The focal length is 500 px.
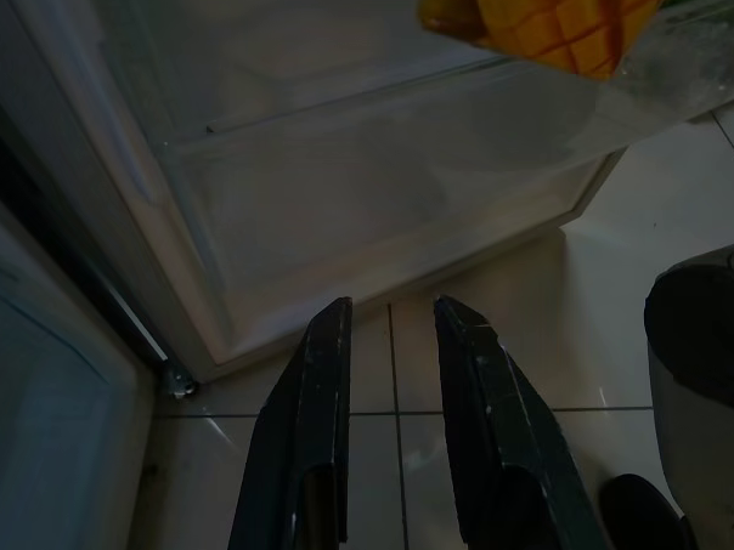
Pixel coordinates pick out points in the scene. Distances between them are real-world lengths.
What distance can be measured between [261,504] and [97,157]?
233 mm

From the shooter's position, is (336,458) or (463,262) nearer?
(336,458)

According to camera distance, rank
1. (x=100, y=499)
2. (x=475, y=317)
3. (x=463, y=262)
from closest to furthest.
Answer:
1. (x=475, y=317)
2. (x=100, y=499)
3. (x=463, y=262)

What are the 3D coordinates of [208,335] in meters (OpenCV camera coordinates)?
(-0.143, 0.055, 0.444)

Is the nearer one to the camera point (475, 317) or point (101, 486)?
point (475, 317)

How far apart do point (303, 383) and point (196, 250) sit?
288 millimetres

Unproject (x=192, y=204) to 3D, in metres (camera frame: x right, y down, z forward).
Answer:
(-0.107, -0.044, 0.301)

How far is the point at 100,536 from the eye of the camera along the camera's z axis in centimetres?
40.0

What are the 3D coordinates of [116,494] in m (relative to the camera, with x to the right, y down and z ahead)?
(-0.218, 0.191, 0.426)

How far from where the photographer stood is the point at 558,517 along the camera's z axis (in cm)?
6.1

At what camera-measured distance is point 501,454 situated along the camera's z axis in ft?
0.223

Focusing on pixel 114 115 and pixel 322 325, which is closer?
pixel 322 325

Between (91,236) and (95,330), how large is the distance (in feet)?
0.401

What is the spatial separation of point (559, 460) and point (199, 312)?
374mm

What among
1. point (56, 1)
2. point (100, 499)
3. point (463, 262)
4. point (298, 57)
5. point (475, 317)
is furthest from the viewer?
point (463, 262)

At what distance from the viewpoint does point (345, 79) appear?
0.278 metres

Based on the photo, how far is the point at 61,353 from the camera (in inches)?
14.44

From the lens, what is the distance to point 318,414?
0.073 meters

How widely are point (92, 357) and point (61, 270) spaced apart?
108mm

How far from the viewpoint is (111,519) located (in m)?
0.416

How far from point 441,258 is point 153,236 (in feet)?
1.287

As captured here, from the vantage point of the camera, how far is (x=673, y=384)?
12.89 inches

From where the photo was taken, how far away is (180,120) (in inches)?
10.06
